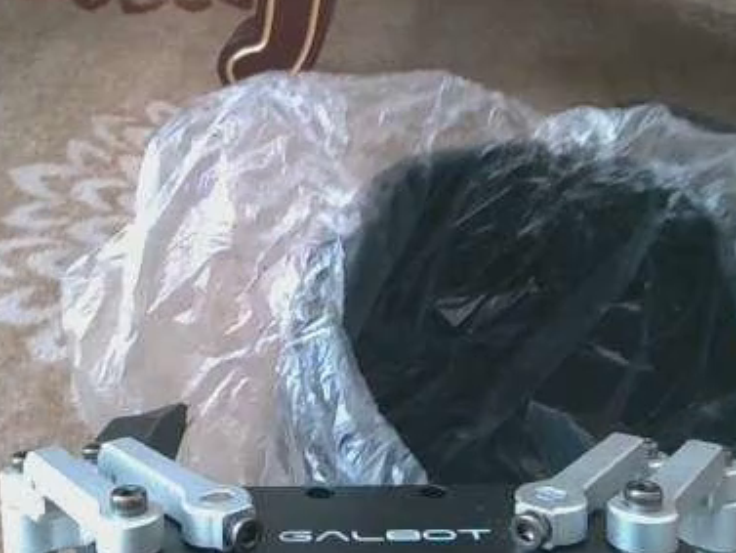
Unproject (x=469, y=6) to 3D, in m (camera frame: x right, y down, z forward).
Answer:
(0.133, -0.355, 1.004)

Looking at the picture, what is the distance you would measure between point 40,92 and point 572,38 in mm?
669

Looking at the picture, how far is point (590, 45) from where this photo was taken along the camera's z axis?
998 millimetres

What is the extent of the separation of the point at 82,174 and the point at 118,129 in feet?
0.23

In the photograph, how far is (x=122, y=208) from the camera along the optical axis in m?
0.59

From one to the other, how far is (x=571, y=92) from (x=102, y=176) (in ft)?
1.78

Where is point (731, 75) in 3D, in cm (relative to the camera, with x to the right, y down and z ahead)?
(48.0, -26.7, 103.3)

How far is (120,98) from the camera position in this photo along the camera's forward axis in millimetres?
689

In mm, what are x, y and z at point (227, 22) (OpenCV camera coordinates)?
(-157, -283, 836)

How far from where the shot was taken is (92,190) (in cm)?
59.3

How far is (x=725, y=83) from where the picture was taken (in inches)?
39.64

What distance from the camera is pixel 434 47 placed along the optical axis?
89.2cm

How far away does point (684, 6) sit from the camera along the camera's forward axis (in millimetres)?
1184

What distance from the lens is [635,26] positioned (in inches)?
42.46

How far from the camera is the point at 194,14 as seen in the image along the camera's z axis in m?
0.83
